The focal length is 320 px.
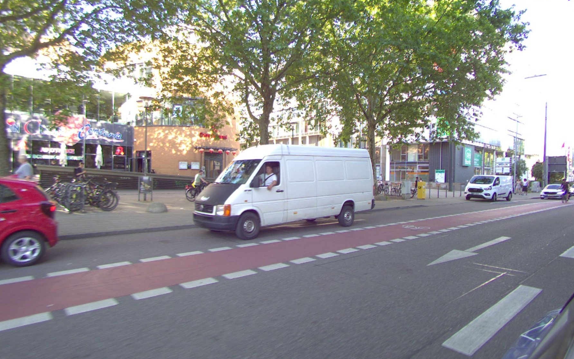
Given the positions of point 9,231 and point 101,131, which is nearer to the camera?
point 9,231

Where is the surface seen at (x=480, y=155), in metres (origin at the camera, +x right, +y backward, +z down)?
(31.37, -53.26, -3.76)

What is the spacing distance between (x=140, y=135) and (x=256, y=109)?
21481 millimetres

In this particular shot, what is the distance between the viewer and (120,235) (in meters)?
8.03

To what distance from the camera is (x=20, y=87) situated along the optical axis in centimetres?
983

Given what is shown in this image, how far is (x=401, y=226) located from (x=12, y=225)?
993cm

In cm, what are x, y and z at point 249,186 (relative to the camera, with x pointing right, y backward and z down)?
(-96, -805, 18)

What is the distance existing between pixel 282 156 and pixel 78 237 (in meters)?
5.49

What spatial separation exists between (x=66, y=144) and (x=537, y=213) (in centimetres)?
3979

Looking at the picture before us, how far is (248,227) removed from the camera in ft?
26.0

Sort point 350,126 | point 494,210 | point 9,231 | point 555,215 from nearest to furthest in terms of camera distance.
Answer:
point 9,231 < point 555,215 < point 494,210 < point 350,126

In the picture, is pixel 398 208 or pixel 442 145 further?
pixel 442 145

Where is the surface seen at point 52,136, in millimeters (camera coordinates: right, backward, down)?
(-24557, -32504, -4295)

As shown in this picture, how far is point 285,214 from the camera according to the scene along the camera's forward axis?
8815 millimetres

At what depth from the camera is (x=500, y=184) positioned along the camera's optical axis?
25.0 meters

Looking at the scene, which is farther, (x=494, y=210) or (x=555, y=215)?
(x=494, y=210)

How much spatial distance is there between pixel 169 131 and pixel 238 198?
3178 centimetres

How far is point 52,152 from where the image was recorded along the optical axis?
32503mm

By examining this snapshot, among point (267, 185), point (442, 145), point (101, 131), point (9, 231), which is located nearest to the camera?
point (9, 231)

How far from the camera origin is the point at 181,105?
20.0 m

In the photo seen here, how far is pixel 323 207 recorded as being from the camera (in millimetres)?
9861

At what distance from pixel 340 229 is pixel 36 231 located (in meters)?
7.35

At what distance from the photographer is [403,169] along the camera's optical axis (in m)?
56.7
